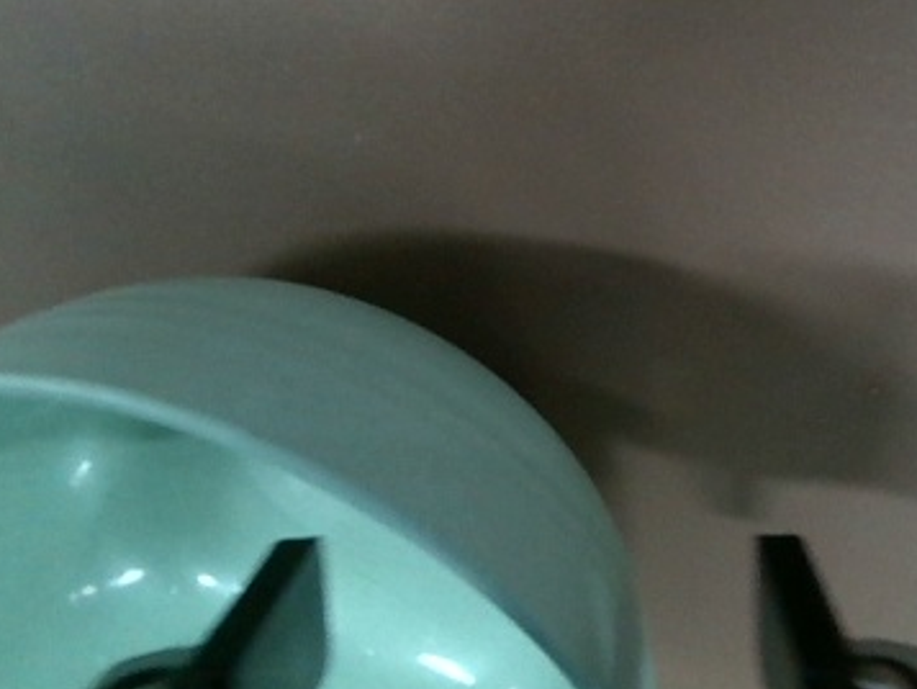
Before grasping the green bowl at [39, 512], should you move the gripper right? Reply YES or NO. NO
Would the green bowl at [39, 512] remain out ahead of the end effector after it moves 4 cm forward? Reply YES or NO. NO
